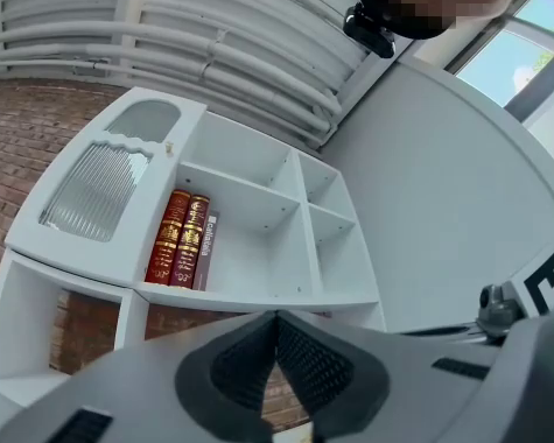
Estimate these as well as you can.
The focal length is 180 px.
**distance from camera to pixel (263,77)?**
Pixel (263,77) sits about 1191 millimetres away.

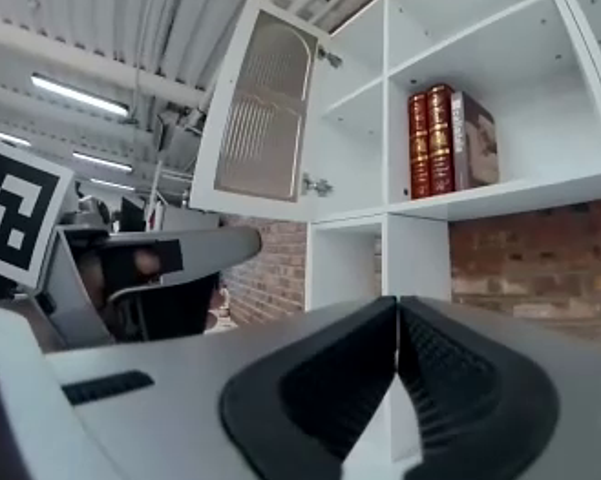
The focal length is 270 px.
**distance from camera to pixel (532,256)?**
Pixel (532,256) sits about 495 millimetres away.

